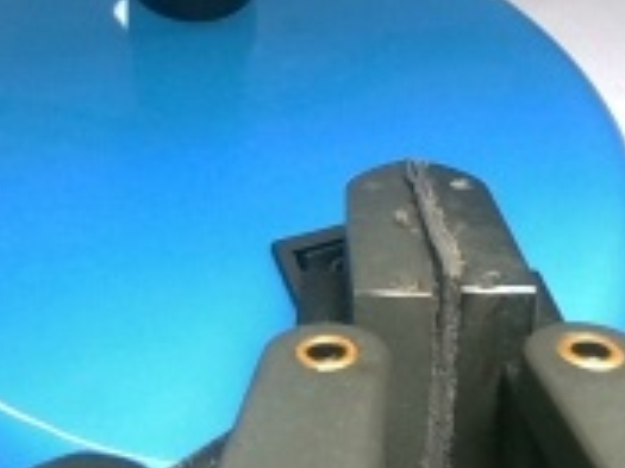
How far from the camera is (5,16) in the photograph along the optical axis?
5.61 inches

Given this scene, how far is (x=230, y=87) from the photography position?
13.7 centimetres

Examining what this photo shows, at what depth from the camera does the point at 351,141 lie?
132 millimetres

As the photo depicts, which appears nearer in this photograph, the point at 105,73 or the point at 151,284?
the point at 151,284

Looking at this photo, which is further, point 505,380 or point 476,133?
point 476,133

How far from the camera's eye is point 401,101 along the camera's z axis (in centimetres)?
13.8

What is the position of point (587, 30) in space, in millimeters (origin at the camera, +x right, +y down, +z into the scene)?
(70, -52, 195)

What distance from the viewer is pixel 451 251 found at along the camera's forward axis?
8.4 centimetres

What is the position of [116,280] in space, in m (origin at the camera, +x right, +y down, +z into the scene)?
(-0.028, 0.007, 0.113)

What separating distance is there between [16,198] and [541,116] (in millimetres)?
91

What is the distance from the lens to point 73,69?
13.6 cm

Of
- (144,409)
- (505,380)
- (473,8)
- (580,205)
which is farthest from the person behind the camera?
(473,8)

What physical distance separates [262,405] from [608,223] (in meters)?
0.084

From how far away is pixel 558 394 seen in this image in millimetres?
65

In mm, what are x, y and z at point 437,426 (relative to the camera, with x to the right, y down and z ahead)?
(13, 20, 79)

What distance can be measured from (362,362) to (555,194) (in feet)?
0.236

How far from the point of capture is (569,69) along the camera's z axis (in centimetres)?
14.8

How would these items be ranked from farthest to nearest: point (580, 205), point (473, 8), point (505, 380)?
point (473, 8)
point (580, 205)
point (505, 380)

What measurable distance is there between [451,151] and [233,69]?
4.2cm

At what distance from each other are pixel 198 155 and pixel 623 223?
2.82 inches

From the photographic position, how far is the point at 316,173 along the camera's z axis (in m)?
0.127

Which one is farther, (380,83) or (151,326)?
(380,83)

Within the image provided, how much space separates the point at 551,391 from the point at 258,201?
6.6 cm
